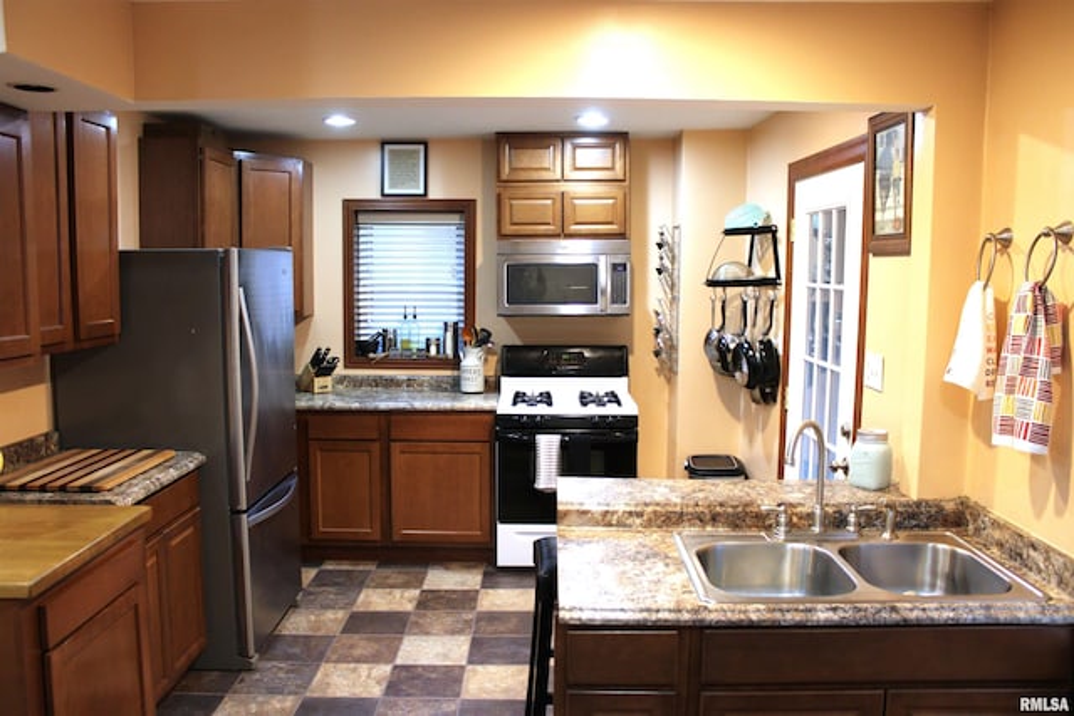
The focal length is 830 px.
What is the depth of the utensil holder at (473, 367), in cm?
459.0
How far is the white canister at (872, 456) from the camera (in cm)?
253.3
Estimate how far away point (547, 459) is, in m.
4.082
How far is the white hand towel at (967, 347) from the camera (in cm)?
219.3
